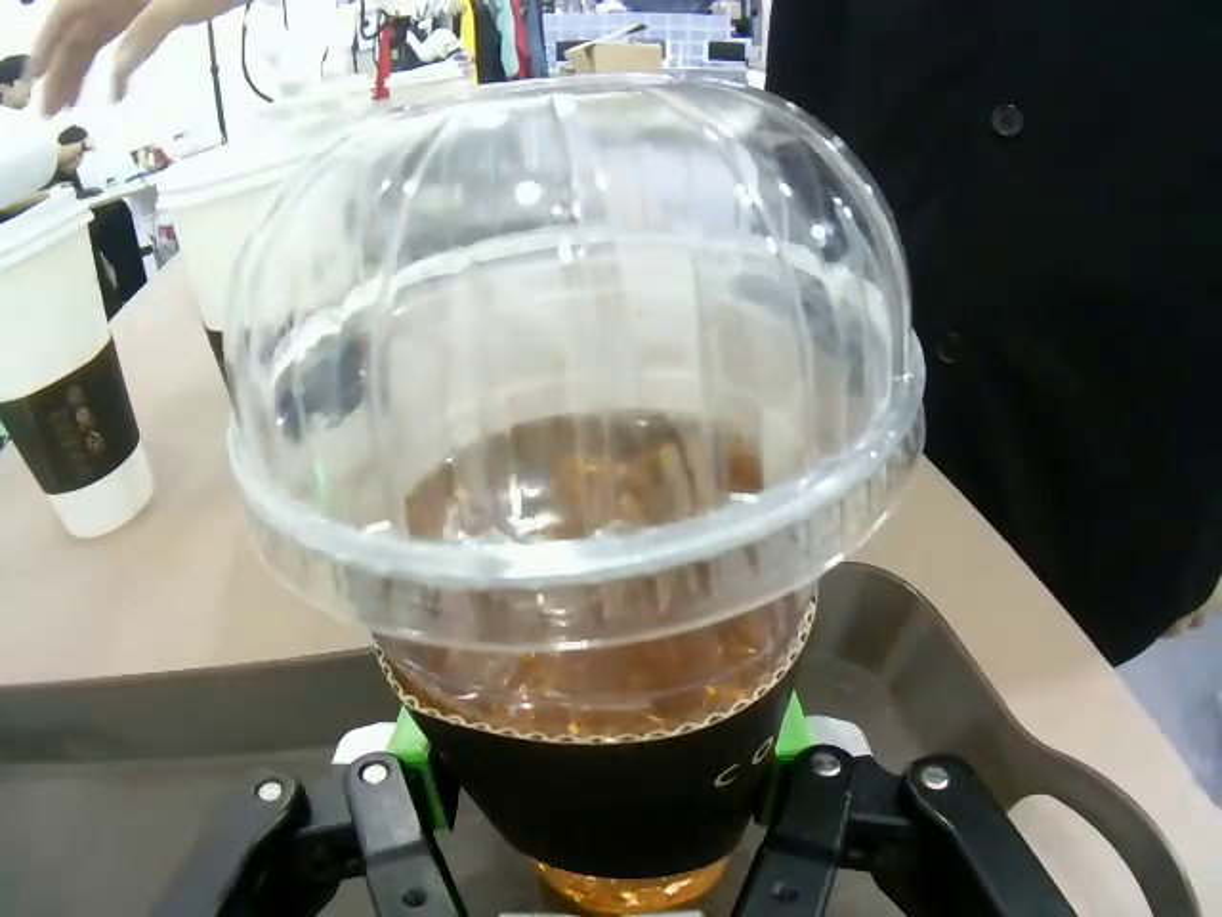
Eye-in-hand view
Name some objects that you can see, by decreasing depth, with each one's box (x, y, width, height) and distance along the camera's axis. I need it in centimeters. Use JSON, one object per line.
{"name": "cardboard box", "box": [565, 42, 98, 31], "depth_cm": 158.6}
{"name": "white paper cup", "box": [0, 193, 153, 346], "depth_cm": 25.3}
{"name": "white paper cup", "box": [158, 145, 134, 226], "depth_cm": 22.4}
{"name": "dark gray tray", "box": [0, 564, 1199, 353], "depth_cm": 17.6}

